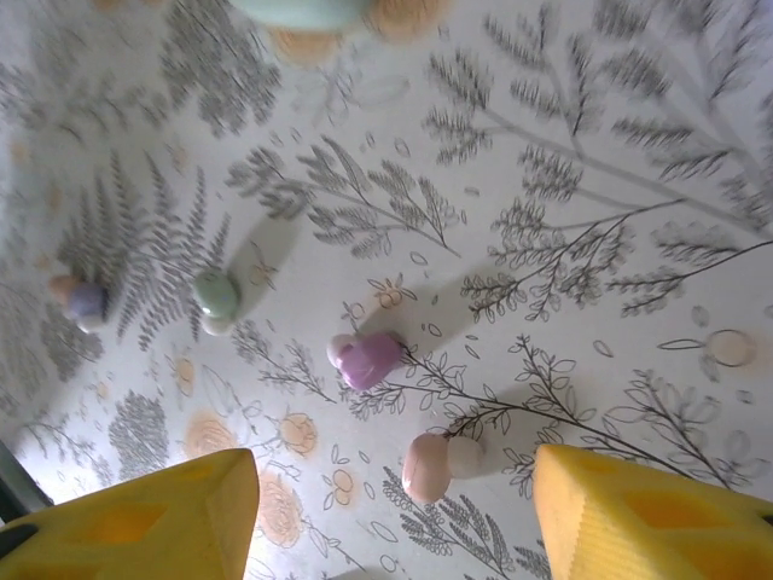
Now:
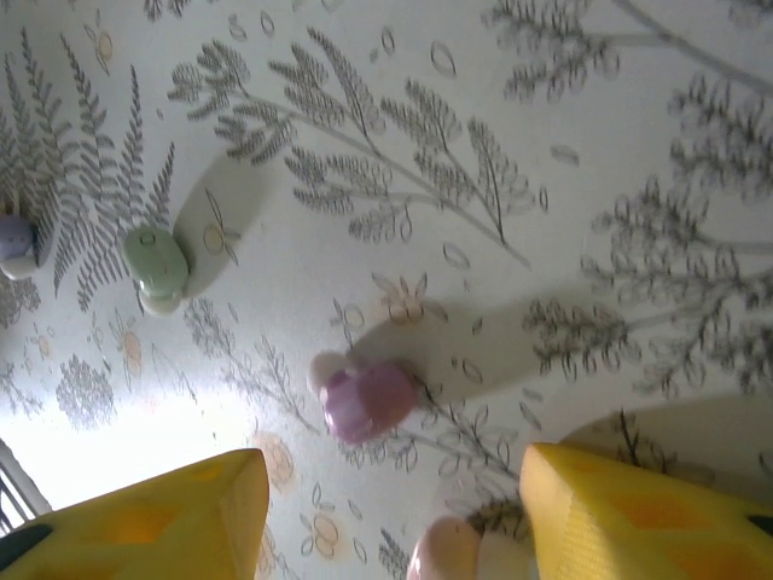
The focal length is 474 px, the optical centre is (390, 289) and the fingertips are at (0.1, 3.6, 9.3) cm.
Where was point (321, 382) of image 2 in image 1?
[337, 353]
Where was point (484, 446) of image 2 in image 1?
[447, 381]
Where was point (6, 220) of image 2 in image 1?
[83, 286]
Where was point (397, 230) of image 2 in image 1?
[382, 248]
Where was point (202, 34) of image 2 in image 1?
[251, 144]
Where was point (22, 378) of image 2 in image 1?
[75, 425]
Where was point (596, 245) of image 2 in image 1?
[494, 239]
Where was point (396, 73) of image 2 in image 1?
[376, 156]
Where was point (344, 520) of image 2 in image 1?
[356, 468]
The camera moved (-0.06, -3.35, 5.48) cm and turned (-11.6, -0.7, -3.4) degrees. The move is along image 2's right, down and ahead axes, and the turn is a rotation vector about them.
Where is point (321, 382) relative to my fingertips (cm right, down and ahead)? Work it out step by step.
Match in image 1: (337, 353)
Lens distortion: small
Without the rotation = (337, 353) rotated by (11.6, 0.7, 3.4) degrees = (342, 254)
Parallax in y = 254 - 382 = -128 px
Pixels from centre = 254 - 289 = -35 px
Depth = (focal length * move down - pixels from centre * move ahead) / parallax = (474 * (-3.35) - (-35) * 5.48) / (-128) = (-1587.9 - (-191.8)) / (-128) = -1396.1 / (-128) = 10.9 cm
Right of the camera = (x - centre x) * depth / focal length = (321 - 390) * 10.9 / 474 = -1.6 cm
Down from the camera = (y - centre y) * depth / focal length = (382 - 289) * 10.9 / 474 = 2.1 cm
Offset = (right, down, depth) - fingertips = (-1.6, 2.1, 10.9) - (0.1, 3.6, 9.3) = (-1.7, -1.5, 1.6) cm
Between the fingers? no
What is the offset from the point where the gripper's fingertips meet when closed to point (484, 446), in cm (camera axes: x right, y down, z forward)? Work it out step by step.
Match in image 1: (447, 381)
Lens distortion: small
Without the rotation = (447, 381) rotated by (11.6, 0.7, 3.4) degrees = (449, 287)
Parallax in y = 287 - 446 = -159 px
Pixels from centre = 287 - 289 = -2 px
Depth = (focal length * move down - pixels from centre * move ahead) / parallax = (474 * (-3.35) - (-2) * 5.48) / (-159) = (-1587.9 - (-10.96)) / (-159) = -1576.94 / (-159) = 9.9 cm
Right of the camera = (x - centre x) * depth / focal length = (484 - 390) * 9.9 / 474 = 2.0 cm
Down from the camera = (y - centre y) * depth / focal length = (446 - 289) * 9.9 / 474 = 3.3 cm
Offset = (right, down, depth) - fingertips = (2.0, 3.3, 9.9) - (0.1, 3.6, 9.3) = (1.9, -0.3, 0.6) cm
Between the fingers? maybe
